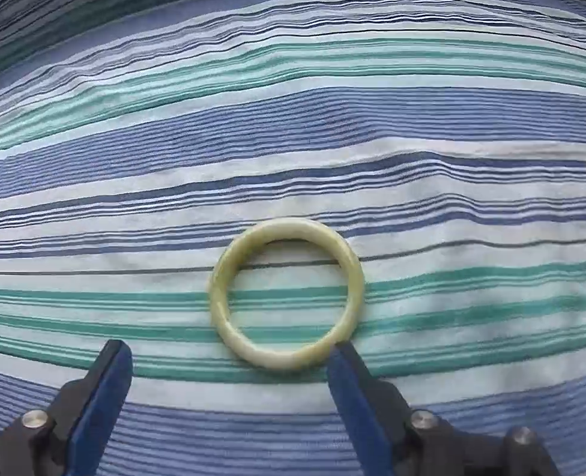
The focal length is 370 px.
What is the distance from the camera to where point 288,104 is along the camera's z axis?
24.9cm

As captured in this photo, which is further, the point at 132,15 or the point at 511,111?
the point at 132,15

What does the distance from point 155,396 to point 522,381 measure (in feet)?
0.630

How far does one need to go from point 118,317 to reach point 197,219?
76 millimetres

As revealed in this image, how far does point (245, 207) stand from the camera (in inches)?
8.53

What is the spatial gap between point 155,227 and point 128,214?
2.7cm

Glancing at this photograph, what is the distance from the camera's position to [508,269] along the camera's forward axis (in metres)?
0.175

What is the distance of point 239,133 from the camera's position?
0.795 feet

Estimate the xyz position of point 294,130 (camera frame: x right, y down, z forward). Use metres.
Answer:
(0.002, -0.071, 0.237)

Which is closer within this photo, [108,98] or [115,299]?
[115,299]

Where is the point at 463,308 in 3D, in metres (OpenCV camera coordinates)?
(0.088, 0.034, 0.171)

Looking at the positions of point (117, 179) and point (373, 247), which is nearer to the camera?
point (373, 247)

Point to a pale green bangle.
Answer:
(287, 293)

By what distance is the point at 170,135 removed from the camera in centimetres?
25.3

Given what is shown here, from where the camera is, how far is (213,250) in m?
0.207

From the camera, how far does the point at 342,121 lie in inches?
9.24

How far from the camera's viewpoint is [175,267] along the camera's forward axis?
20.5 centimetres

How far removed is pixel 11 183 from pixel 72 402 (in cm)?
29.9
